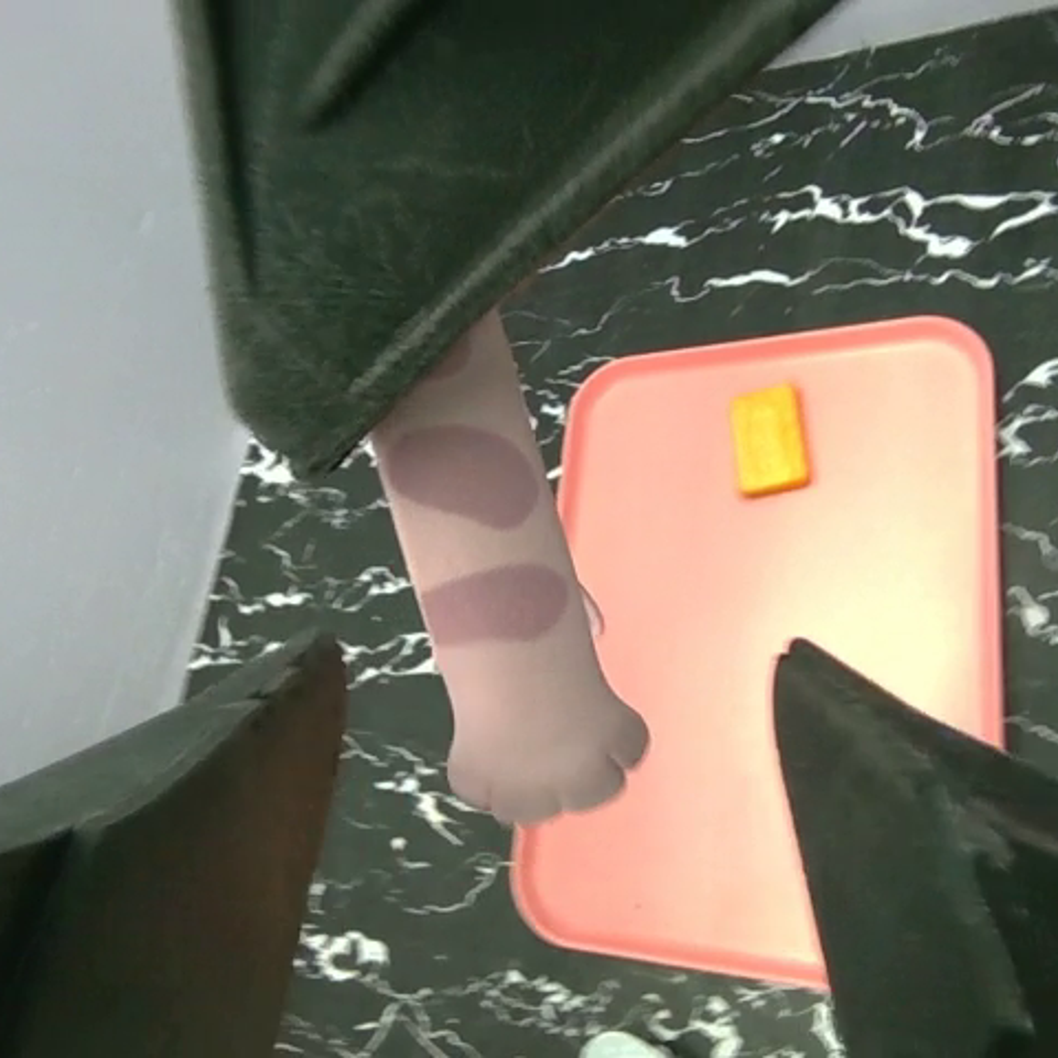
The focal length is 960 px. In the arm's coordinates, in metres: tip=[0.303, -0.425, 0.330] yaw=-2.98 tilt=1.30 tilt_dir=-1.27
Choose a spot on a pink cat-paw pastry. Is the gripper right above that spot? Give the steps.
Pink cat-paw pastry: at (503, 618)
Going straight down, the gripper lands at: (556, 651)
Gap right in the image ≈ 0.007 m, after correcting for the viewing angle (in raw pixels, the point is left of the landing spot)
Gap up in the image ≈ -0.004 m
Image right, in the arm's axes = (cos(yaw), sin(yaw)) = (cos(-2.98), sin(-2.98)) = (-0.987, -0.161)
Image up, in the arm's axes = (-sin(yaw), cos(yaw)) = (0.161, -0.987)
Move = gap right × image right + gap up × image up = 0.007 × (-0.987, -0.161) + (-0.004) × (0.161, -0.987) = (-0.008, 0.003) m
New position = tip + move = (0.303, -0.425) + (-0.008, 0.003) = (0.295, -0.422) m
Distance to move = √((-0.008)² + 0.003²) = 0.009 m
Lined up (within 0.02 m)? 0.009 < 0.02, so yes
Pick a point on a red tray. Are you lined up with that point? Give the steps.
Red tray: at (889, 574)
Going straight down, the gripper lands at: (556, 651)
Gap right in the image ≈ 0.017 m
Gap up in the image ≈ 0.112 m
Image right, in the arm's axes = (cos(yaw), sin(yaw)) = (cos(-2.98), sin(-2.98)) = (-0.987, -0.161)
Image up, in the arm's axes = (-sin(yaw), cos(yaw)) = (0.161, -0.987)
Move = gap right × image right + gap up × image up = 0.017 × (-0.987, -0.161) + 0.112 × (0.161, -0.987) = (0.001, -0.113) m
New position = tip + move = (0.303, -0.425) + (0.001, -0.113) = (0.304, -0.538) m
Distance to move = √(0.001² + (-0.113)²) = 0.113 m
Lined up (within 0.02 m)? 0.113 ≥ 0.02, so no
